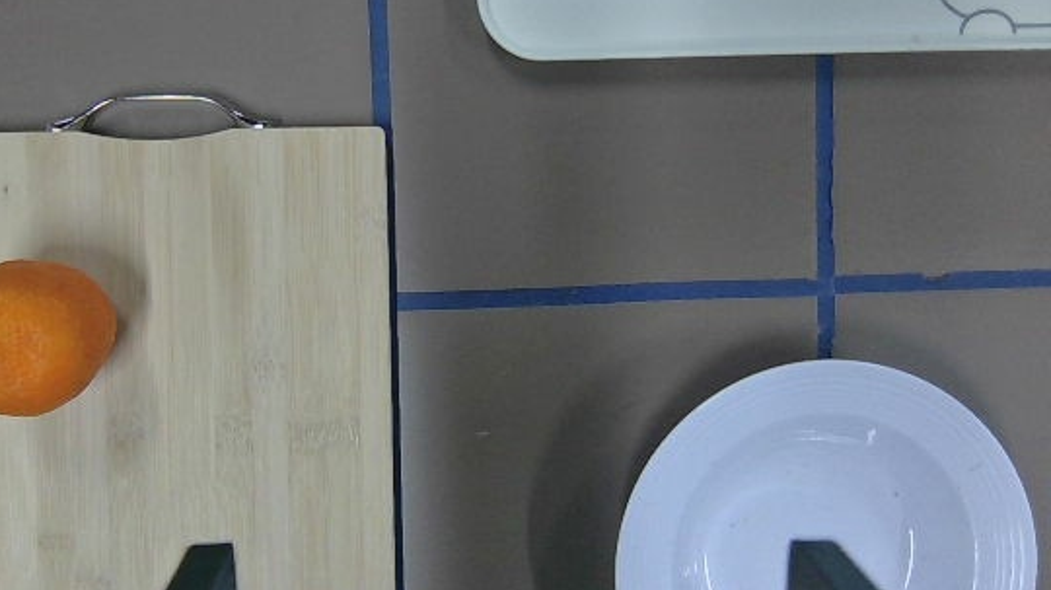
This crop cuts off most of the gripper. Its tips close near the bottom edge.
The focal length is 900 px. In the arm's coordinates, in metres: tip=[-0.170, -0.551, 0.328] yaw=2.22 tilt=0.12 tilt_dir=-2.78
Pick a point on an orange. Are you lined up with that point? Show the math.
Orange: at (30, 335)
Spot straight below the gripper: (441, 346)
Gap right in the image ~ -0.190 m
Gap up in the image ~ 0.017 m
Image right, in the arm's axes = (cos(yaw), sin(yaw)) = (cos(2.22), sin(2.22)) = (-0.605, 0.797)
Image up, in the arm's axes = (-sin(yaw), cos(yaw)) = (-0.797, -0.605)
Move = gap right * image right + gap up * image up = -0.190 * (-0.605, 0.797) + 0.017 * (-0.797, -0.605) = (0.101, -0.162) m
Target = tip + move = (-0.170, -0.551) + (0.101, -0.162) = (-0.069, -0.713) m
Distance to move = sqrt(0.101**2 + (-0.162)**2) = 0.191 m
Lined up (within 0.02 m)? 0.191 >= 0.02, so no
